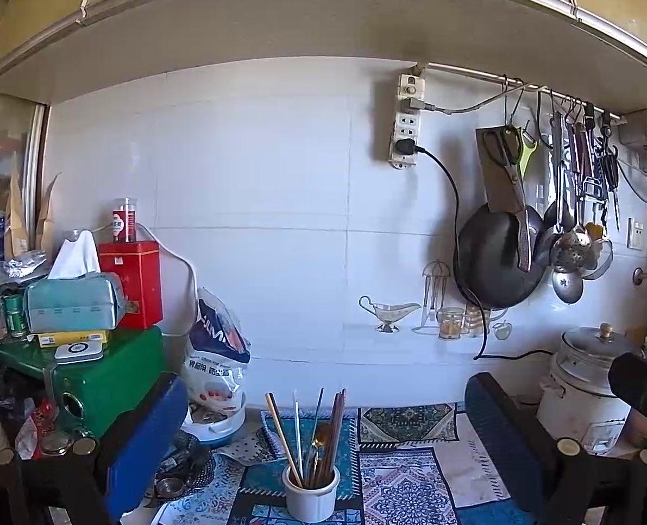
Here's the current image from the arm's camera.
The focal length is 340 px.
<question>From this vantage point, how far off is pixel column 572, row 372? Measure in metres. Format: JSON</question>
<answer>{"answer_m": 0.524}</answer>
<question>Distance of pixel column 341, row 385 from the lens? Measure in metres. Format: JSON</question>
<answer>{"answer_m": 0.726}</answer>
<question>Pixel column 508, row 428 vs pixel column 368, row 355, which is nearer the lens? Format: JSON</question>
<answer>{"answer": "pixel column 508, row 428"}</answer>
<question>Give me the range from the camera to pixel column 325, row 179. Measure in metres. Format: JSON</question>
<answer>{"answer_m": 0.668}</answer>
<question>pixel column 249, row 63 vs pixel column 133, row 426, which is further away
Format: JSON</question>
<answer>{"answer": "pixel column 249, row 63"}</answer>
